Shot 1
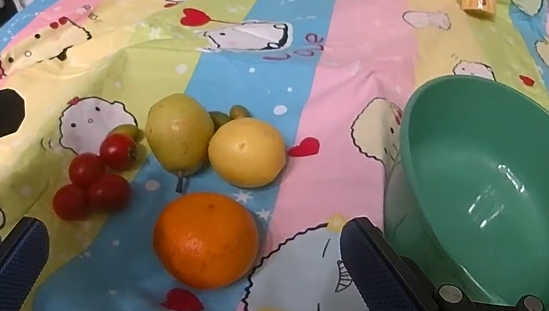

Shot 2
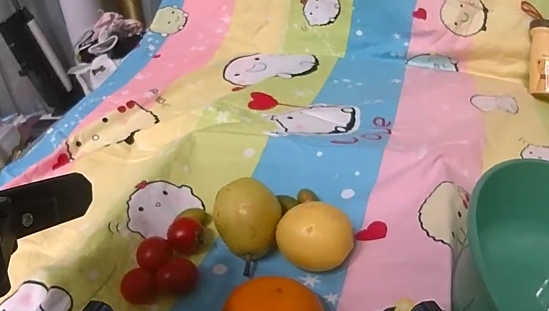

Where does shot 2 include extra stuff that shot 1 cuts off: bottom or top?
top

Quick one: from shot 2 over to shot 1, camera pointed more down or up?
down

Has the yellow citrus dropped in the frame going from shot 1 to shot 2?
yes

